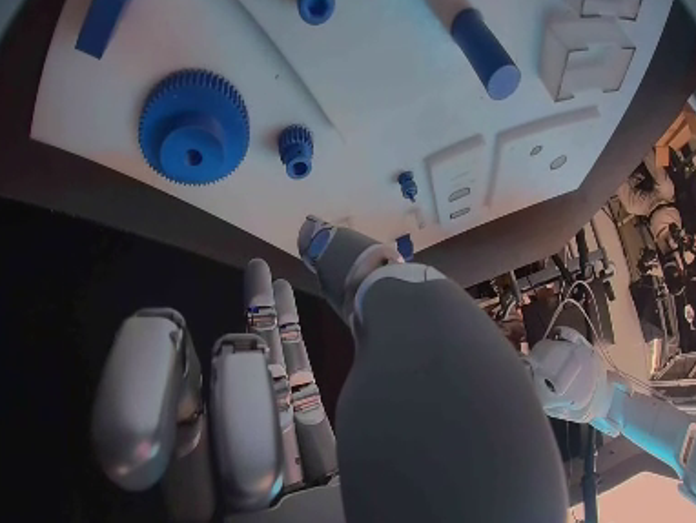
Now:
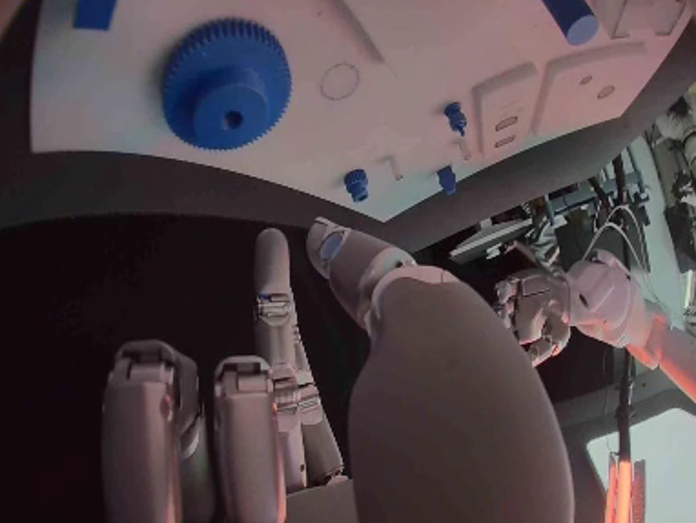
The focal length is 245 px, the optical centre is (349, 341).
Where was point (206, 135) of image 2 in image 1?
[171, 167]
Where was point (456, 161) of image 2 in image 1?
[413, 230]
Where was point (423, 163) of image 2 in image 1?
[381, 228]
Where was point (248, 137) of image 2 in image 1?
[210, 177]
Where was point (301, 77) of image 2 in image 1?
[261, 131]
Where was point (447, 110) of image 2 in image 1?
[400, 178]
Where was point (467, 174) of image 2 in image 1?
[425, 245]
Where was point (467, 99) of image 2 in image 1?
[419, 169]
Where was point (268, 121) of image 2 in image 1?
[228, 165]
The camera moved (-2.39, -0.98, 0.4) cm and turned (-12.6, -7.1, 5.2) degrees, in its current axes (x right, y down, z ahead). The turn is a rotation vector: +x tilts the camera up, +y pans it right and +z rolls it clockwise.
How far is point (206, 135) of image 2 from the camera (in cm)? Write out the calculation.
Match in image 1: (171, 167)
Lens distortion: too large to triangulate
Estimated depth ≈ 8.7 cm
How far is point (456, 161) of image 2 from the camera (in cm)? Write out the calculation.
Match in image 1: (413, 230)
Lens distortion: too large to triangulate
Estimated depth ≈ 24.0 cm
